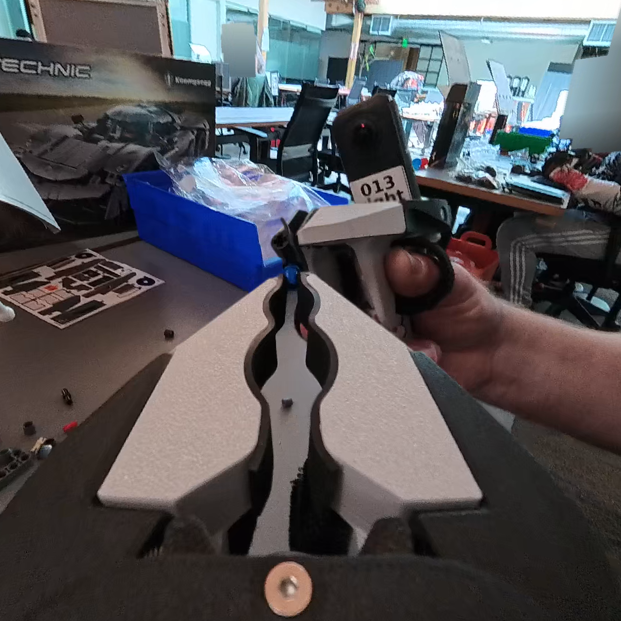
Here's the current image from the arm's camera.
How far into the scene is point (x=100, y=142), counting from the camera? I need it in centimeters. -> Maybe 57 cm.
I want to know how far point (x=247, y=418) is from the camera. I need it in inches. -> Around 3 in.
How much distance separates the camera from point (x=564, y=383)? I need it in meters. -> 0.28 m.
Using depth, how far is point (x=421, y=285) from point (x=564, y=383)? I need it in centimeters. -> Roughly 16 cm.
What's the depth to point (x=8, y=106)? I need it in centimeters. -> Close to 48 cm.
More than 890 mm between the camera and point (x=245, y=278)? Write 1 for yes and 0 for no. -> 0
